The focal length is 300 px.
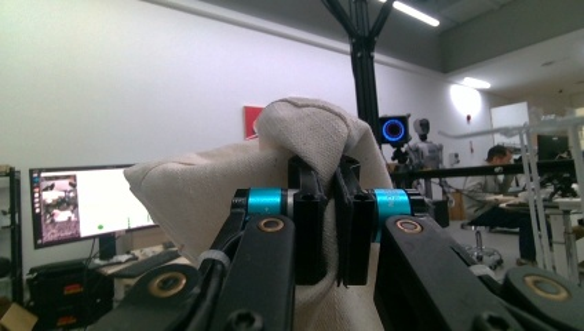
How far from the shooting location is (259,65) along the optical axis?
3.882 meters

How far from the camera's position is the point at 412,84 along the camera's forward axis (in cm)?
559.9

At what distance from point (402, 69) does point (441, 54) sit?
1451mm

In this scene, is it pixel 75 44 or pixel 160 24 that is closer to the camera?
pixel 75 44

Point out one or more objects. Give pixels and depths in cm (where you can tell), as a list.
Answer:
- glowing blue ring light (394, 128)
- lit monitor (92, 203): 151.4 cm

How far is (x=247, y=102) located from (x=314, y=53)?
1.509 meters

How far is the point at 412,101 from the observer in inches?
217.78

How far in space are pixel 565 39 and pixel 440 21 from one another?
1.962m

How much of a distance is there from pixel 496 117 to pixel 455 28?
6.990 ft

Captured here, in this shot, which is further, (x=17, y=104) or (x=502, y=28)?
(x=502, y=28)

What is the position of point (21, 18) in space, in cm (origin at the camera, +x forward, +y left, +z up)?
(253.1, 230.1, 124.4)

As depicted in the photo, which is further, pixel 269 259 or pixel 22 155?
pixel 22 155

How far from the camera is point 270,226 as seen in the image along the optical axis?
7.3 cm

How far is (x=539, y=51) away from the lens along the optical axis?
16.612ft

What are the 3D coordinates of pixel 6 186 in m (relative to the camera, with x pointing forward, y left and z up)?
(2.351, 2.264, -0.171)

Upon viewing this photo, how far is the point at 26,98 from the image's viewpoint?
2.480 m

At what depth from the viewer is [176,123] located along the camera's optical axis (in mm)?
3180

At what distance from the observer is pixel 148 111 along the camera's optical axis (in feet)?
9.919
